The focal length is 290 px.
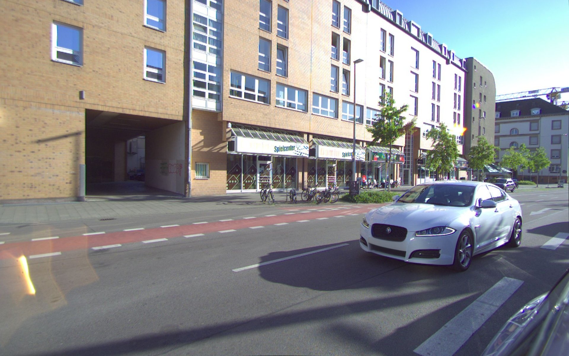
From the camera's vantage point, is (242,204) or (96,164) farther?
(96,164)

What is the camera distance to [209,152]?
19044 mm

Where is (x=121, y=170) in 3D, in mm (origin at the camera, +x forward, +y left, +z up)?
(30418, 16400, 396)

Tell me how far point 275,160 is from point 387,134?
28.3 ft

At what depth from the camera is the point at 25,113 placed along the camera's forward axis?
12.7 m

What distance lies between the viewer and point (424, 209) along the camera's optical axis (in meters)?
5.18

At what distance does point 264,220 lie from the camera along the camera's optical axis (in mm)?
10081

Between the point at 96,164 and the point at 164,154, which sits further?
the point at 96,164

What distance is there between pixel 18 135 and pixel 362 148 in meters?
24.3

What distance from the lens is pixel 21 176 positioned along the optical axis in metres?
12.7

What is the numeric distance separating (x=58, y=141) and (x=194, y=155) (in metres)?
6.87

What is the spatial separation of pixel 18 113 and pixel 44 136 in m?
1.18

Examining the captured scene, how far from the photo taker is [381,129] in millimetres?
20837

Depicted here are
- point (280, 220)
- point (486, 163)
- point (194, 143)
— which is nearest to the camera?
point (280, 220)

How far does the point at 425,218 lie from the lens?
4.89 metres

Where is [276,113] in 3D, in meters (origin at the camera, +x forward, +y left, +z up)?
(21.63, 0.33, 4.30)

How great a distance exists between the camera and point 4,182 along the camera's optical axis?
12304mm

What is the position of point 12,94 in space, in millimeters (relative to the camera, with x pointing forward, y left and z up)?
(12406, 11333, 3230)

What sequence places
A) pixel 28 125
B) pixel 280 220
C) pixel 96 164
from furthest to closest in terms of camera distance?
1. pixel 96 164
2. pixel 28 125
3. pixel 280 220

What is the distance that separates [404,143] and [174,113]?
26627 mm

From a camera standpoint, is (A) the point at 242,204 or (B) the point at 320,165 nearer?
(A) the point at 242,204

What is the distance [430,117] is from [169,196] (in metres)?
34.7

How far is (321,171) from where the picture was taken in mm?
26379
